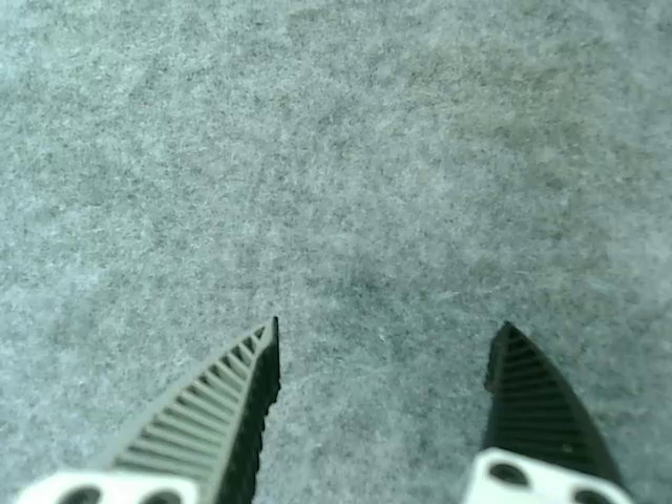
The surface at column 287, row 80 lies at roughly 14.4 cm from the camera.
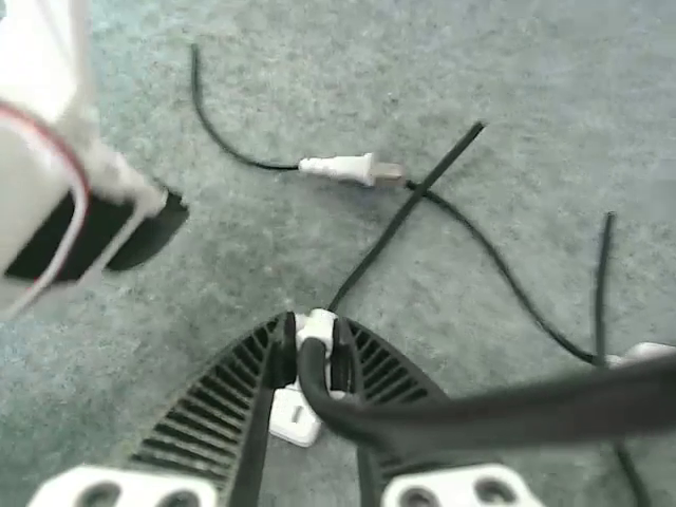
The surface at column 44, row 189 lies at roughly 11.0 cm from the camera.
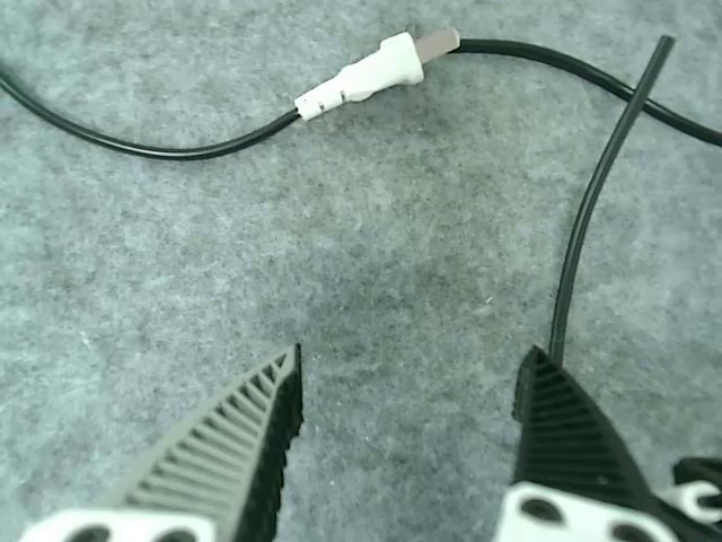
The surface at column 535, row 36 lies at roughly 14.0 cm from the camera.
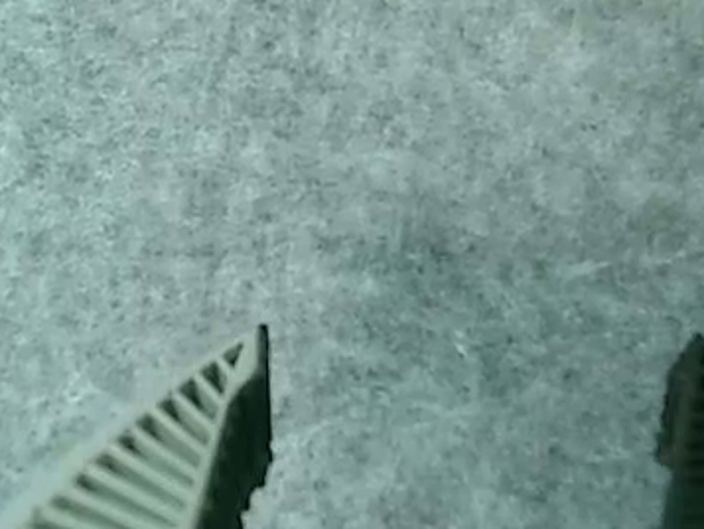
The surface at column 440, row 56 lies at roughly 13.4 cm from the camera.
